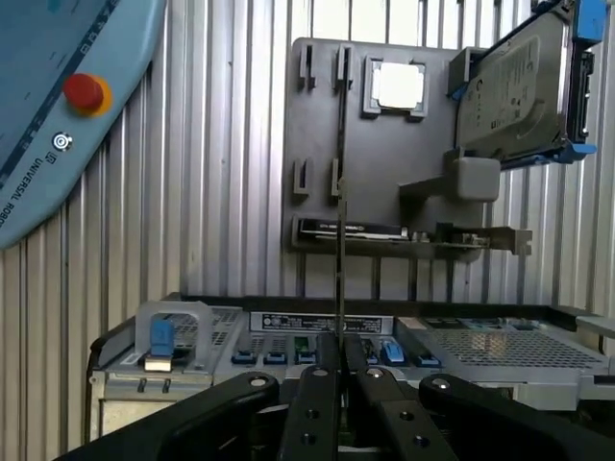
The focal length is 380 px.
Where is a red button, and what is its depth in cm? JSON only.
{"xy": [82, 90], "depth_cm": 32.0}
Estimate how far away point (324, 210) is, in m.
0.383
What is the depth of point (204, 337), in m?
0.254
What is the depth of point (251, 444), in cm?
10.0
